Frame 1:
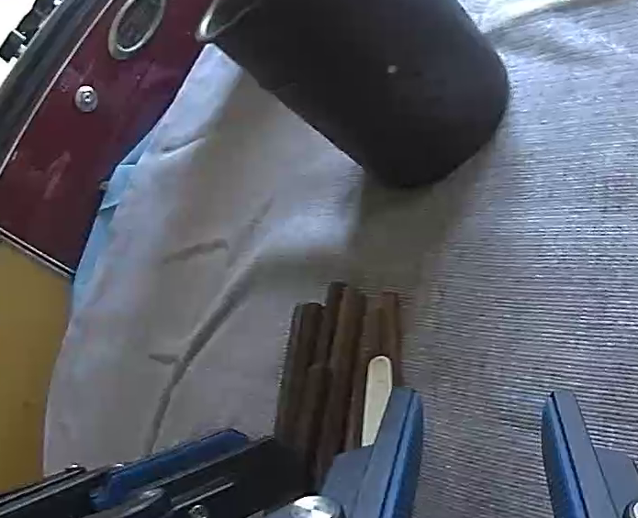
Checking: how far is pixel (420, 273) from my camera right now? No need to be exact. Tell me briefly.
0.20 m.

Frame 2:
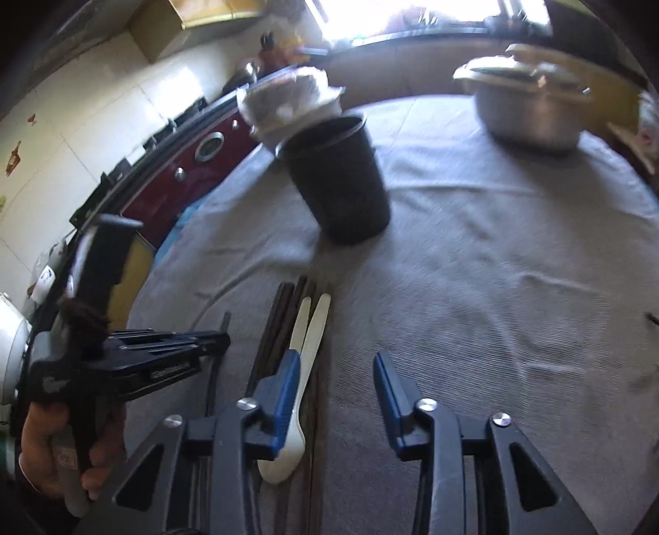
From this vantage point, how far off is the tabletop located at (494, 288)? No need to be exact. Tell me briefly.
Approximately 0.16 m.

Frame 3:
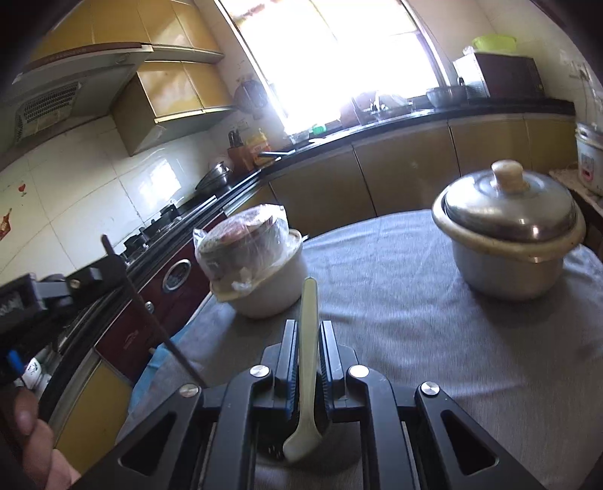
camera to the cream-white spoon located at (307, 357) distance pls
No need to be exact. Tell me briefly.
Somewhere near 0.11 m.

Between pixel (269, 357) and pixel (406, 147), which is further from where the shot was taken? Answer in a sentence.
Pixel (406, 147) is deeper.

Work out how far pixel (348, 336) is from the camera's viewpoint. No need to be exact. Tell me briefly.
0.29 m.

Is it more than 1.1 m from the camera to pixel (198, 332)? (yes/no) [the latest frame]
No

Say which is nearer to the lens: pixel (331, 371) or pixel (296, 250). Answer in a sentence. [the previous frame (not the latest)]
Pixel (331, 371) is nearer the lens.

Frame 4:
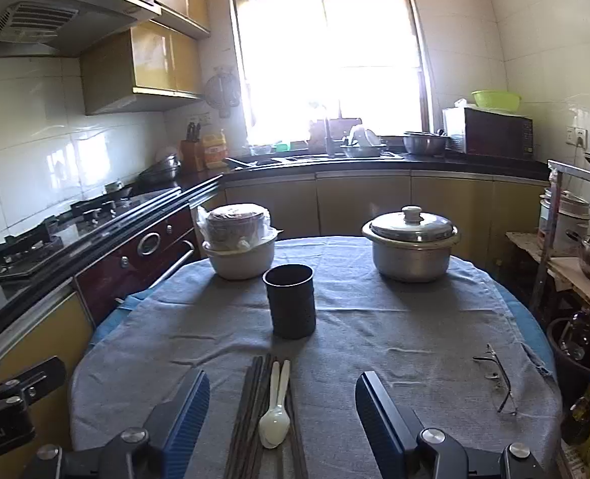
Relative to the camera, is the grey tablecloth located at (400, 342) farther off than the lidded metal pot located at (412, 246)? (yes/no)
No

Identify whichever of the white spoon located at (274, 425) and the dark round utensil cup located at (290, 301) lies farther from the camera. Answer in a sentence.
I think the dark round utensil cup.

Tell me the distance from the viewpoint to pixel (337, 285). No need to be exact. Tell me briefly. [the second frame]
Close to 0.22 m.

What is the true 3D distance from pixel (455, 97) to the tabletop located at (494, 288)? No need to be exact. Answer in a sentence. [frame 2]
My estimate is 0.51 m.

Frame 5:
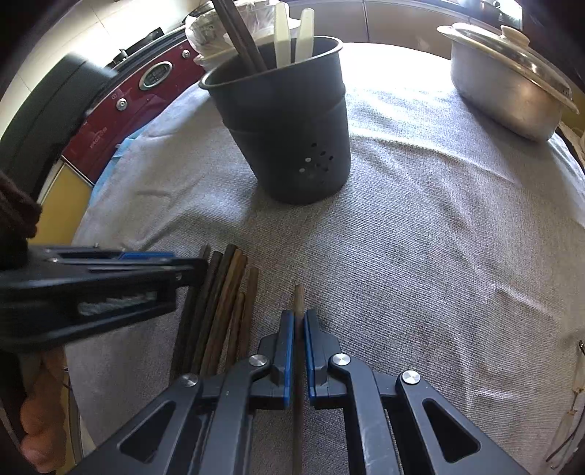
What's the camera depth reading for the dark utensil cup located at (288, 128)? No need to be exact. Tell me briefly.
Looks like 0.10 m.

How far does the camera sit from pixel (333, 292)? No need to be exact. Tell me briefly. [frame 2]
Looks like 0.21 m.

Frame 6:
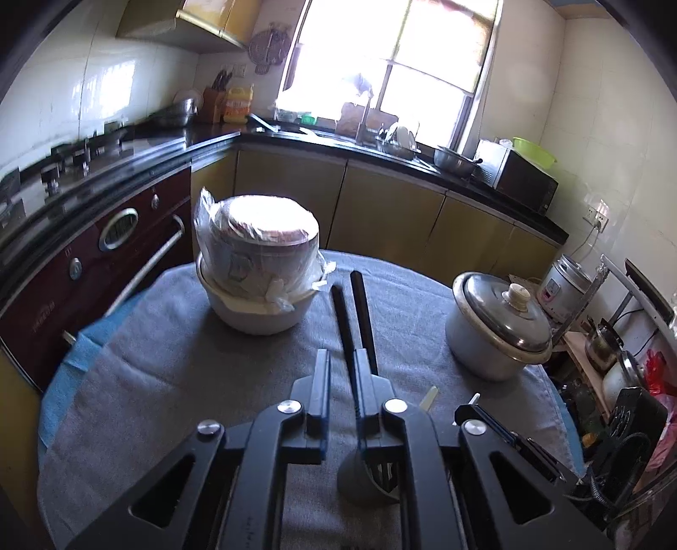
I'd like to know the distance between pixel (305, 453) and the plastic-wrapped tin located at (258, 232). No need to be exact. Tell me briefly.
Estimated: 0.24 m.

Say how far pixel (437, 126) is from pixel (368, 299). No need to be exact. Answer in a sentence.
That's roughly 1.46 m.

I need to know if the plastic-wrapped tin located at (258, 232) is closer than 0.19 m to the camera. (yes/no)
No

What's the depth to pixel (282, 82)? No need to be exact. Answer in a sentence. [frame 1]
That's 0.19 m.

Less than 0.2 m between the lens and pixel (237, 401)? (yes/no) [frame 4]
No

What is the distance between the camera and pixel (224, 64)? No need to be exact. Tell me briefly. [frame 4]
Depth: 1.74 m.

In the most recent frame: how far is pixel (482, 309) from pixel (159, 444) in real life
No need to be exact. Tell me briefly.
roughly 0.46 m

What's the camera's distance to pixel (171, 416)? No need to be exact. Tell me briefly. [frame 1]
Roughly 0.29 m.

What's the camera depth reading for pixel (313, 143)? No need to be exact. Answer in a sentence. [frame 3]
Pixel (313, 143) sits about 0.97 m away.

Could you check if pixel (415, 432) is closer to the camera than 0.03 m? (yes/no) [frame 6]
No

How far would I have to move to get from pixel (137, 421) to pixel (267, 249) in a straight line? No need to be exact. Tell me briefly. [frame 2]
Roughly 0.28 m in a straight line.

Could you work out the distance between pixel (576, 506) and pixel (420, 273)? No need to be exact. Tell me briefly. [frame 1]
~0.13 m

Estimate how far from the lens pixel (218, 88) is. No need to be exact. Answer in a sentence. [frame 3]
Pixel (218, 88) sits about 1.15 m away.

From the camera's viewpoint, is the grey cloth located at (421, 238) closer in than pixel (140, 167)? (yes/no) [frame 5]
Yes

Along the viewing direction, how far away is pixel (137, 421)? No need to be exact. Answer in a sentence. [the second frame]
Pixel (137, 421) sits about 0.21 m away.

